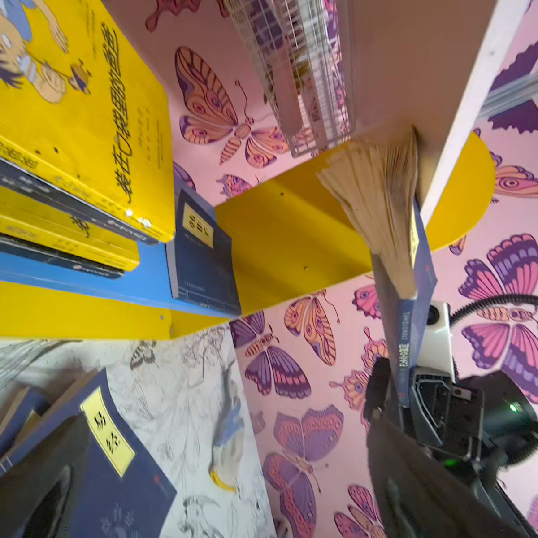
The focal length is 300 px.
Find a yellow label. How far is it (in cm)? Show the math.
Position in the image: (116, 449)
Edge pixels: (88, 397), (127, 467)
Size in pixels = sqrt((127 - 88)**2 + (467 - 397)**2) = 80 px
Real size ~ 8.9 cm
Depth = focal length * real size / size in pixels = 300 * 8.9 / 80 = 33.4 cm
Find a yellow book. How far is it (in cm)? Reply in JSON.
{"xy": [32, 79], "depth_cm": 15.2}
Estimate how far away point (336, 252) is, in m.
0.457
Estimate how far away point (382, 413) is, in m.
0.309
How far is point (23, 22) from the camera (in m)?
0.153
